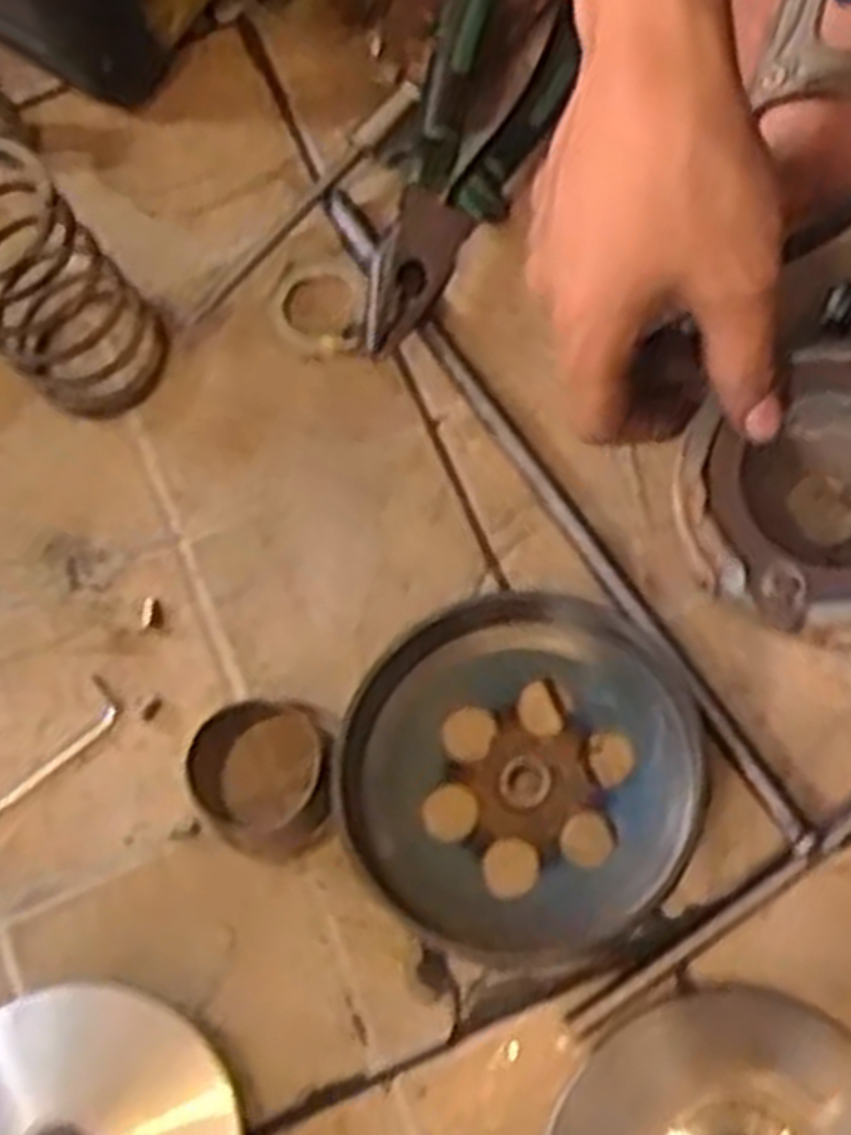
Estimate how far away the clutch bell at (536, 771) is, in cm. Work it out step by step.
Edge pixels: (524, 590), (527, 973)
Real size ≈ 12.6 cm
Size in pixels = √((527 − 524)² + (973 − 590)²) = 383 px
Focal length ≈ 1400 px
Depth = focal length × real size ÷ size in pixels = 1400 × 12.6 ÷ 383 = 46.1 cm
